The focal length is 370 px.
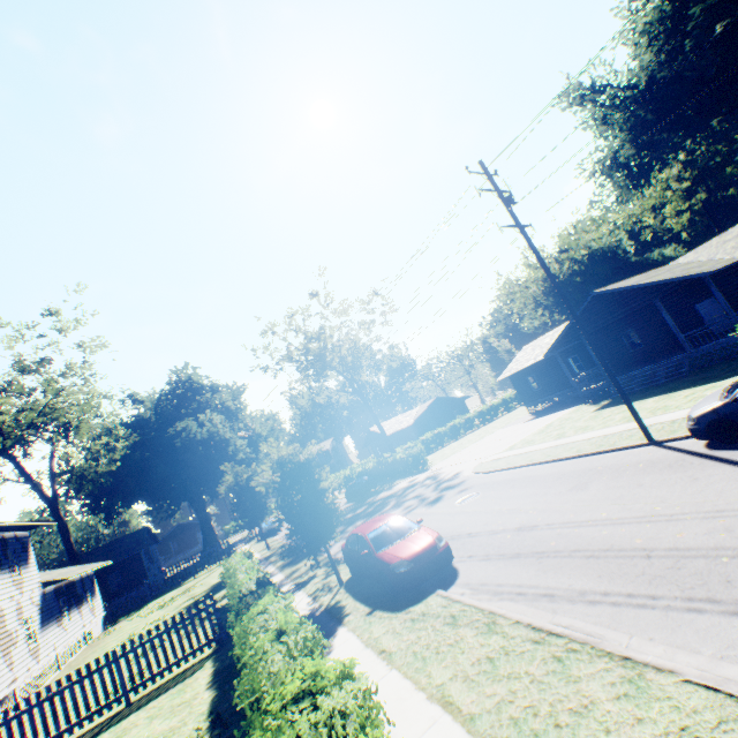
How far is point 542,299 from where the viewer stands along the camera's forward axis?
61500 millimetres

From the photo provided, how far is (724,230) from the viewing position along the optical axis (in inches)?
2147

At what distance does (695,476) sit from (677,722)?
684 centimetres

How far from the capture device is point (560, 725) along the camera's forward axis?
4176mm

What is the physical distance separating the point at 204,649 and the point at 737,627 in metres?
14.2

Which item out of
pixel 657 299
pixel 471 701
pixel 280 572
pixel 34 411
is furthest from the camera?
pixel 34 411

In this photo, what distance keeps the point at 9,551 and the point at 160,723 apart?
20461 millimetres

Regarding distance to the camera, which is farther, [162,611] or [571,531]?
[162,611]

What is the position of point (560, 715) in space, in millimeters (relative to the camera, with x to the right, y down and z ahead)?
(2236, 4035, 4297)

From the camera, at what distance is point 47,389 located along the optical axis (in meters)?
33.3

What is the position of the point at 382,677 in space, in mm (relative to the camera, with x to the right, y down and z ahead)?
(236, 5486, 6562)

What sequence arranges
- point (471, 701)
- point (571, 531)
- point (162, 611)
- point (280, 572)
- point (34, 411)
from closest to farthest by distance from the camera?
point (471, 701)
point (571, 531)
point (280, 572)
point (162, 611)
point (34, 411)

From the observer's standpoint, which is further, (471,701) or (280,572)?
(280,572)

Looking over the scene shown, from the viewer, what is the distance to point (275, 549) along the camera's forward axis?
90.2ft

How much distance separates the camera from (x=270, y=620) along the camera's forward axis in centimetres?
677

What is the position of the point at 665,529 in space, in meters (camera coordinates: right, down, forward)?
(5.73, 3.10, 7.12)

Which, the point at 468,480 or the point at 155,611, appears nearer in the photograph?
the point at 468,480

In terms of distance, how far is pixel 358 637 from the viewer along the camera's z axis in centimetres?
841

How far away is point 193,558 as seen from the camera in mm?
34844

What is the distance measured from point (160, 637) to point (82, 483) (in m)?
40.2

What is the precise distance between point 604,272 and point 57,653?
66.4 m

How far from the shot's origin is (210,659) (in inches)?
461

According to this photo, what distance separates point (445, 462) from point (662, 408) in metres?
17.8
